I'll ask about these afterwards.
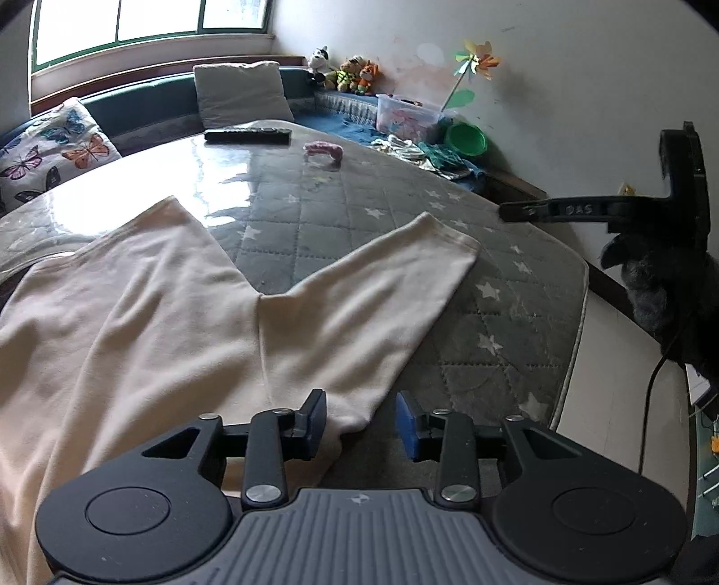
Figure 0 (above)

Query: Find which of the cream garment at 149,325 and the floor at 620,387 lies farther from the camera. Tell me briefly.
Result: My answer is the floor.
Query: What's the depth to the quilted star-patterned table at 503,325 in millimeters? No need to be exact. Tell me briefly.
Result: Maybe 267mm.
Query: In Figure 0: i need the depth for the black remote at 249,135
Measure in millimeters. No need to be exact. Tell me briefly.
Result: 503mm or so.
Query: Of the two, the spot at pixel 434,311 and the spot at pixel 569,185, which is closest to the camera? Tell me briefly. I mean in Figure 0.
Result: The spot at pixel 434,311, I think.
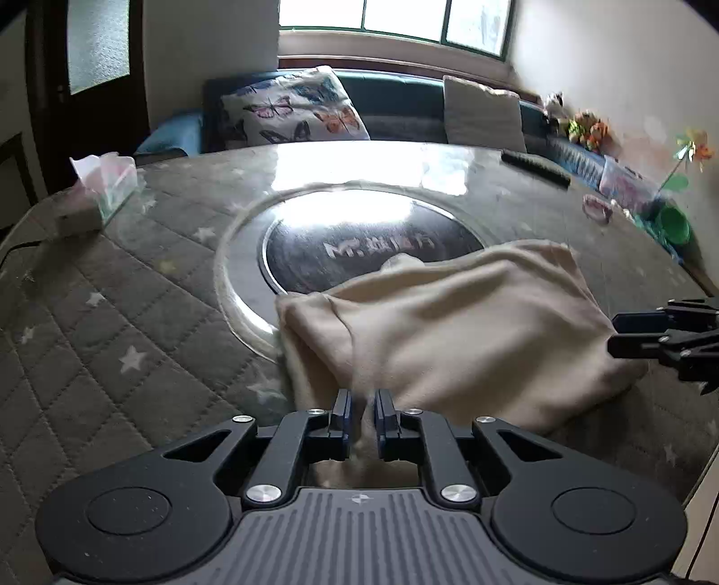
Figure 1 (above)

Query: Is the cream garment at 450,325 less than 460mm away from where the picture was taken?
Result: Yes.
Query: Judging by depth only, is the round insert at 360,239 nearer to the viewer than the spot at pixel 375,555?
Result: No.
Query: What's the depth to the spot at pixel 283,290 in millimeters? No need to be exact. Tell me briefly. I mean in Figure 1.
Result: About 265mm from the camera.
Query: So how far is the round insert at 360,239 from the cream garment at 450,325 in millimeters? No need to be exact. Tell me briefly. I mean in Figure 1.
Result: Around 156mm, point to point.
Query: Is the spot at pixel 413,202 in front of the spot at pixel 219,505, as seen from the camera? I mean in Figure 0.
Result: No.
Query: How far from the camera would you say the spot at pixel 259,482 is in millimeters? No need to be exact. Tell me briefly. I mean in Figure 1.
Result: Somewhere near 63mm.
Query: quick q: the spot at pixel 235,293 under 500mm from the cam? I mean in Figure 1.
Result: Yes.
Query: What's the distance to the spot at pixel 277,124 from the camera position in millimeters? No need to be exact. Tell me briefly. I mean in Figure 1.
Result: 1233mm, roughly.
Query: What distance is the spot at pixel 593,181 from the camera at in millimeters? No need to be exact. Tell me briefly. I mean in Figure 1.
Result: The camera is 1615mm from the spot at pixel 593,181.
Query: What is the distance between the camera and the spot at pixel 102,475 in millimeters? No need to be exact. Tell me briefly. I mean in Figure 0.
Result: Roughly 52mm.
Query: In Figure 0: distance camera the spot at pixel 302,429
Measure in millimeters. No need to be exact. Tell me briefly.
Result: I'd say 106mm.
